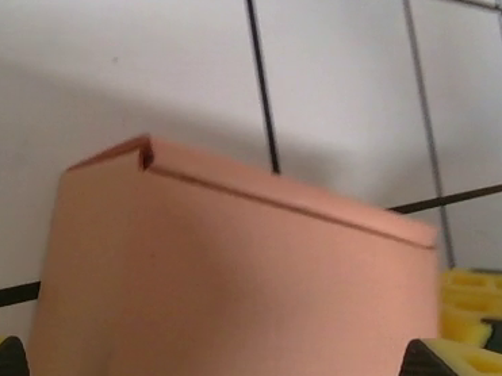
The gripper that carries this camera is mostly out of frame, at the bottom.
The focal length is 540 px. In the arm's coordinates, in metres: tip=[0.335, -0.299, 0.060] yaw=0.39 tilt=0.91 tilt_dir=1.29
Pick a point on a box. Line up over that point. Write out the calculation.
Box: pixel (232, 310)
Spot straight below the gripper: (182, 357)
Error right in the picture ≈ 0.012 m
Error up in the picture ≈ 0.008 m
Picture right, in the arm's axes = (cos(yaw), sin(yaw)) = (cos(0.39), sin(0.39)) = (0.925, 0.380)
Picture up, in the arm's axes = (-sin(yaw), cos(yaw)) = (-0.380, 0.925)
Move = error right × picture right + error up × picture up = 0.012 × (0.925, 0.380) + 0.008 × (-0.380, 0.925) = (0.008, 0.012) m
New position = tip + move = (0.335, -0.299) + (0.008, 0.012) = (0.343, -0.287) m
Length of the move = √(0.008² + 0.012²) = 0.014 m
Lined up before moving (within 0.02 m)? 0.014 < 0.02, so yes
